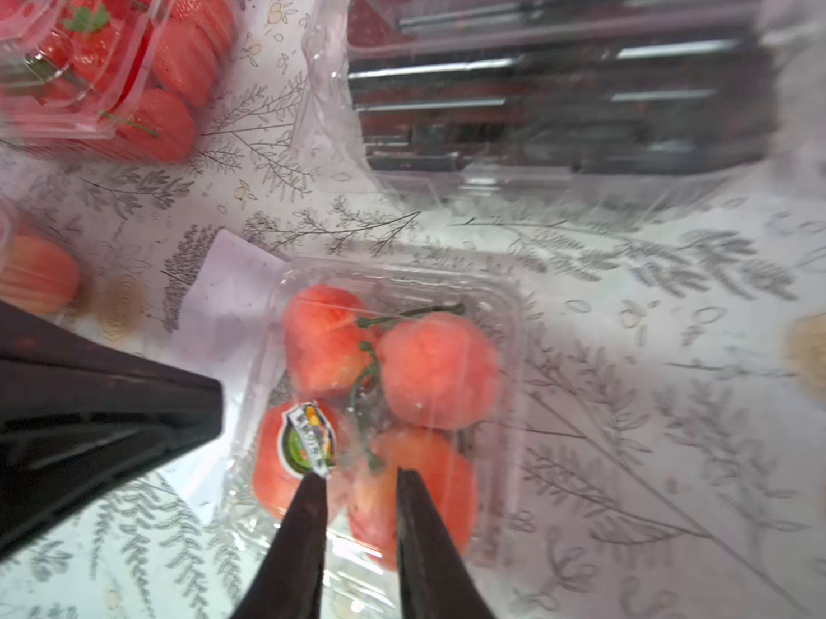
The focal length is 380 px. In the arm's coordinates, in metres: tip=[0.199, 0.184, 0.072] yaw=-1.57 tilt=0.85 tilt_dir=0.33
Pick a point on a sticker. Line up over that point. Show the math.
Sticker: pixel (306, 445)
Going straight down, the gripper lands at: (387, 483)
Offset right in the picture ≈ -0.027 m
Offset up in the picture ≈ 0.010 m
Picture right, in the arm's axes = (cos(yaw), sin(yaw)) = (cos(-1.57), sin(-1.57)) = (0.001, -1.000)
Picture up, in the arm's axes = (-sin(yaw), cos(yaw)) = (1.000, 0.001)
Move = offset right × picture right + offset up × picture up = -0.027 × (0.001, -1.000) + 0.010 × (1.000, 0.001) = (0.010, 0.027) m
Target = tip + move = (0.199, 0.184) + (0.010, 0.027) = (0.209, 0.211) m
Length of the move = √(0.010² + 0.027²) = 0.029 m
Lined up before moving (within 0.02 m)? 0.029 ≥ 0.02, so no
